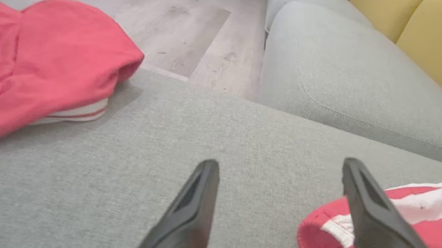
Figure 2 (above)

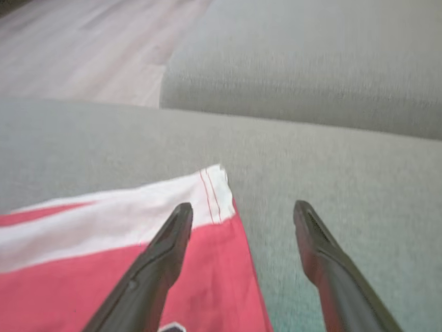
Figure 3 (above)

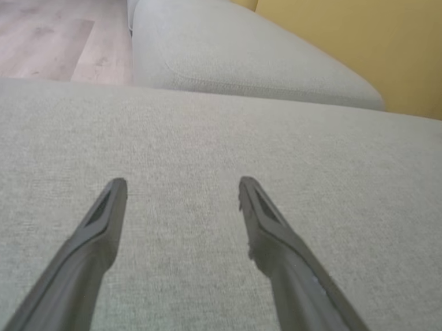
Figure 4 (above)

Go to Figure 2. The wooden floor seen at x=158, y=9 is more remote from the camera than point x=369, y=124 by 129 centimetres.
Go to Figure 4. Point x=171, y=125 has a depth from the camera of 27 centimetres.
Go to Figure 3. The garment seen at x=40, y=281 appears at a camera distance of 14 centimetres.
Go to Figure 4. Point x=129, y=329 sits 13 centimetres from the camera.
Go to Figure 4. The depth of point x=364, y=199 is 25 centimetres.
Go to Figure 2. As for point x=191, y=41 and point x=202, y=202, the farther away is point x=191, y=41.
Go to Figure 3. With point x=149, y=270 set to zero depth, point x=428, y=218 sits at 9 centimetres.
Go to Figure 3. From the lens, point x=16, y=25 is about 166 centimetres away.
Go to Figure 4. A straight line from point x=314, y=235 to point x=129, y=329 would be 13 centimetres long.
